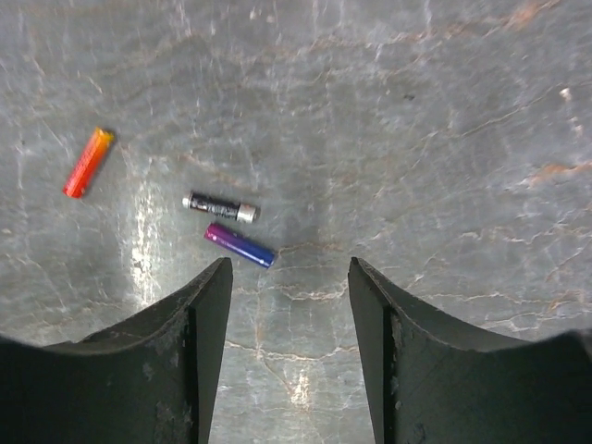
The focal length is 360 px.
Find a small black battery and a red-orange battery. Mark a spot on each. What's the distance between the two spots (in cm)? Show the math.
Small black battery: pixel (202, 203), depth ≈ 21.3 cm
Red-orange battery: pixel (99, 142), depth ≈ 20.4 cm
Gap in the image plane ≈ 6.6 cm
Depth gap = 21.3 − 20.4 = 0.9 cm
Distance = √(gap in the image plane² + depth gap²) = √(6.6² + 0.9²) = 6.7 cm
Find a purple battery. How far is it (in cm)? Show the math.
Location: (216, 233)
Opposite edges: (207, 228), (272, 261)
Apparent span = √((272 − 207)² + (261 − 228)²) = 73 px
Physical span ≈ 4.3 cm
Distance from the camera = focal length × physical span / apparent span = 360 × 4.3 / 73 = 21.2 cm
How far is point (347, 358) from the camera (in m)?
0.231
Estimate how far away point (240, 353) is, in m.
0.226
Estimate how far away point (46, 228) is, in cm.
21.3
